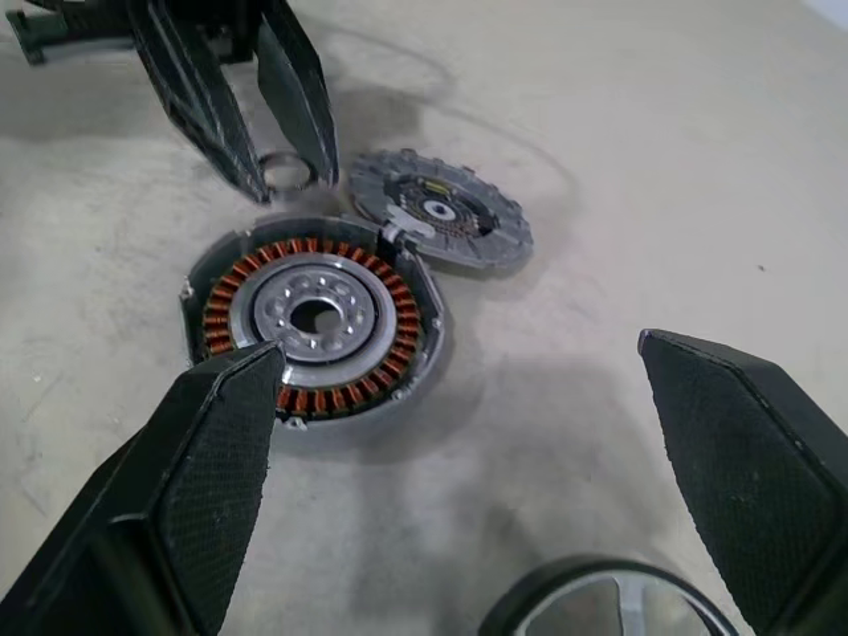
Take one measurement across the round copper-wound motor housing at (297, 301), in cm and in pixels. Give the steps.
Real size ~ 9.3 cm
Endpoints: (214, 245), (421, 387)
Size in pixels = sqrt((421 - 214)**2 + (387 - 245)**2) = 251 px
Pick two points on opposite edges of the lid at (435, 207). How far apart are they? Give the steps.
Real size ~ 8.9 cm
Endpoints: (349, 180), (532, 239)
Size in pixels = sqrt((532 - 349)**2 + (239 - 180)**2) = 192 px
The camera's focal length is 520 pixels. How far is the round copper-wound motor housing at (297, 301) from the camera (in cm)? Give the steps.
Distance from the camera = focal length * real size / size in pixels = 520 * 9.3 / 251 = 19.3 cm
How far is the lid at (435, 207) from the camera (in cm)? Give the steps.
Distance from the camera = focal length * real size / size in pixels = 520 * 8.9 / 192 = 24.1 cm
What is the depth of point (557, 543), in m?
0.181
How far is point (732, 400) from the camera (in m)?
0.075
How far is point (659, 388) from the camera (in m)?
0.097
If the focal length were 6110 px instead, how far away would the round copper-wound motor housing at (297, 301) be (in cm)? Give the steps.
Distance from the camera = focal length * real size / size in pixels = 6110 * 9.3 / 251 = 226.4 cm
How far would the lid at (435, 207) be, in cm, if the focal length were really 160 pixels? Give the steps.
Distance from the camera = focal length * real size / size in pixels = 160 * 8.9 / 192 = 7.4 cm
